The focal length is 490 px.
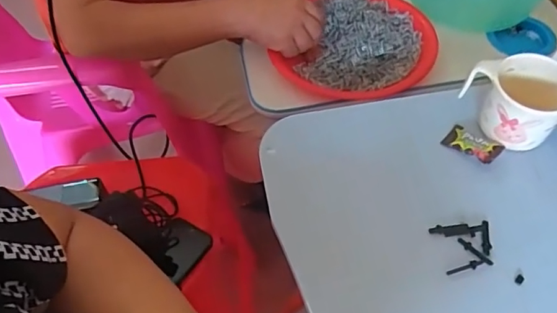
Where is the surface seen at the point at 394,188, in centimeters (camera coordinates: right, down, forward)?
(11.4, 3.1, 48.0)

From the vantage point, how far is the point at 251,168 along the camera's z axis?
43.59 inches

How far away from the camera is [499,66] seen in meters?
0.480

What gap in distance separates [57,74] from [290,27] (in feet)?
1.262

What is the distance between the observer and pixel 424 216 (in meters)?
0.463

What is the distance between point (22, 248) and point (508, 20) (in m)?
0.688

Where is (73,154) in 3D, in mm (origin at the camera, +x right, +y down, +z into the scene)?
(-433, -3, 1034)

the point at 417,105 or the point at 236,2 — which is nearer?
the point at 417,105

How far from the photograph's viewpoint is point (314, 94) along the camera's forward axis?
64.6cm

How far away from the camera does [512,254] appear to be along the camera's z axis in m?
0.440

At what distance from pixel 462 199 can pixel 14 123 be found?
90.7 cm

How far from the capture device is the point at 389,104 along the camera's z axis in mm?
548

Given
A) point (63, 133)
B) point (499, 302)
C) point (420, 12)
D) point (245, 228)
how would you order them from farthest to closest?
point (245, 228)
point (63, 133)
point (420, 12)
point (499, 302)

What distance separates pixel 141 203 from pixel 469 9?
0.564 metres

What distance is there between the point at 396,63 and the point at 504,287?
0.349 meters

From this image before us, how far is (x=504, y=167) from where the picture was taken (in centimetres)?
48.9

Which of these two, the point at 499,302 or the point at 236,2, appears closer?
the point at 499,302

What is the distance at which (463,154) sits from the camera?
19.69 inches

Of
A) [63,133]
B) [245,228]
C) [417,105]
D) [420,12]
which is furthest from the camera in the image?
[245,228]

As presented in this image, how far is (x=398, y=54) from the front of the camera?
0.681 metres

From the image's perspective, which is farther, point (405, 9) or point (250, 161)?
point (250, 161)

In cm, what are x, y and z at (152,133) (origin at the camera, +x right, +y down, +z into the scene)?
(-25.6, -4.6, 99.1)

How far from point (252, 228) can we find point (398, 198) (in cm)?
88.7
